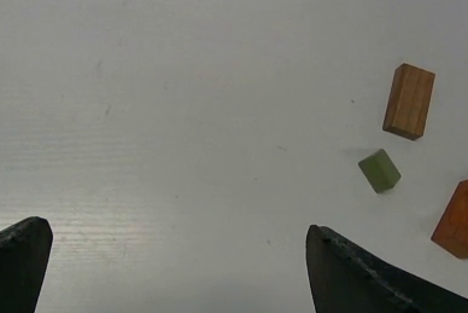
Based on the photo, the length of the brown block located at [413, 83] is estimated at 6.1 cm.
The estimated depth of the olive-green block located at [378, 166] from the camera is 38.4 cm.
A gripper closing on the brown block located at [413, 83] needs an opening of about 3.2 cm.
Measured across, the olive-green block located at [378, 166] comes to 2.5 cm.
